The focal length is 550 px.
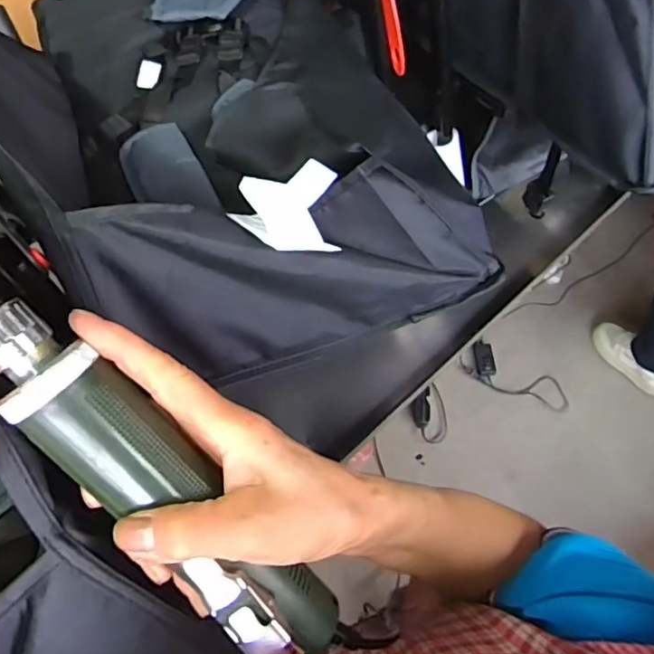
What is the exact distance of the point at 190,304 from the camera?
1.337ft

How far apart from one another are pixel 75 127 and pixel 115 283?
340 millimetres

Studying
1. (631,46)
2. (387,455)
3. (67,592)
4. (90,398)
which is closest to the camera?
(90,398)

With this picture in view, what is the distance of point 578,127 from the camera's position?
1.656 ft

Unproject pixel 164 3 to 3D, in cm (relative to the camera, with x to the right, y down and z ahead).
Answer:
(-20.9, -41.6, 69.4)

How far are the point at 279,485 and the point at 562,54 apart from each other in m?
0.457

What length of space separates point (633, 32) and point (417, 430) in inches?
50.33

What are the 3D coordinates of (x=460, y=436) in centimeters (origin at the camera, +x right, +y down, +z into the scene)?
(38.0, 30.8, 155.7)

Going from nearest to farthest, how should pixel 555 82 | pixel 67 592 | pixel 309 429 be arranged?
pixel 67 592 → pixel 555 82 → pixel 309 429

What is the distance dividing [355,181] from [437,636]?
31.8 cm

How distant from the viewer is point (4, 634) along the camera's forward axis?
0.955ft

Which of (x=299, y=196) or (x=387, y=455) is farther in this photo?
(x=387, y=455)

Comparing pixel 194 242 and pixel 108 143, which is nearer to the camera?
pixel 194 242

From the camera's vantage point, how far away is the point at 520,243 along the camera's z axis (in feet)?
3.454

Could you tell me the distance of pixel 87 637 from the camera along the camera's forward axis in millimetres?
290

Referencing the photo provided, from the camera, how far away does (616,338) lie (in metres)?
1.661

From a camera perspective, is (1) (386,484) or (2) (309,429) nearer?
(1) (386,484)

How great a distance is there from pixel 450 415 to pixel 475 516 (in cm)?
126.1

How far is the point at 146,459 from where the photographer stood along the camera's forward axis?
238mm

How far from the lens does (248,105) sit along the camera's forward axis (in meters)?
0.611

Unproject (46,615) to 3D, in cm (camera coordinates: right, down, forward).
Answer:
(-13.5, 13.9, 28.0)

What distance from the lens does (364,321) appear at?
454mm

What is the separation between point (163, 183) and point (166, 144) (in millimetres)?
65
